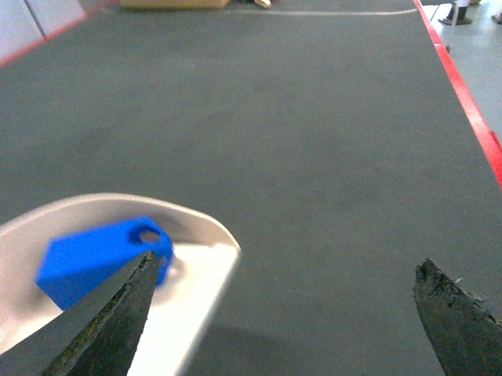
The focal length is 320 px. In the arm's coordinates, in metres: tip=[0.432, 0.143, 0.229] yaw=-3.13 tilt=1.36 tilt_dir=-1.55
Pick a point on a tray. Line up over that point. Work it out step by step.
Tray: at (197, 283)
Going straight down, the gripper lands: below the picture
Gap right in the picture ≈ -0.067 m
Gap up in the picture ≈ 0.078 m
Picture right, in the arm's axes = (cos(yaw), sin(yaw)) = (cos(-3.13), sin(-3.13)) = (-1.000, -0.012)
Picture up, in the arm's axes = (-sin(yaw), cos(yaw)) = (0.012, -1.000)
Move = gap right · picture right + gap up · picture up = -0.067 · (-1.000, -0.012) + 0.078 · (0.012, -1.000) = (0.068, -0.077) m
Goal = tip + move = (0.432, 0.143) + (0.068, -0.077) = (0.500, 0.066) m
Length of the move = √(0.068² + (-0.077)²) = 0.103 m
Lined up before moving (within 0.02 m)? 0.103 ≥ 0.02, so no
